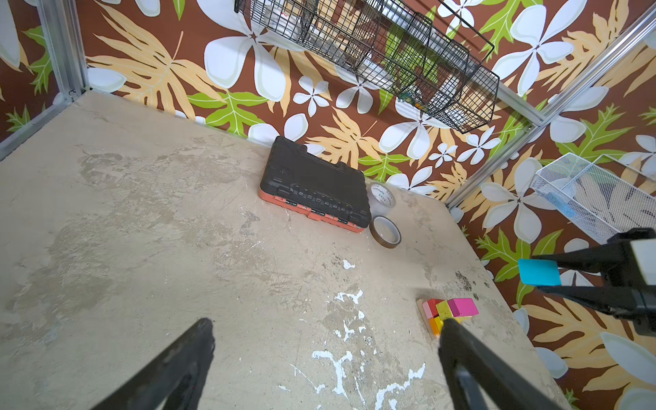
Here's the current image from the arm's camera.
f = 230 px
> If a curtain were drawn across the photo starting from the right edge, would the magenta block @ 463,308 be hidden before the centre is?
yes
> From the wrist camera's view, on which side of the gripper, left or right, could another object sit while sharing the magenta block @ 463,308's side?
right
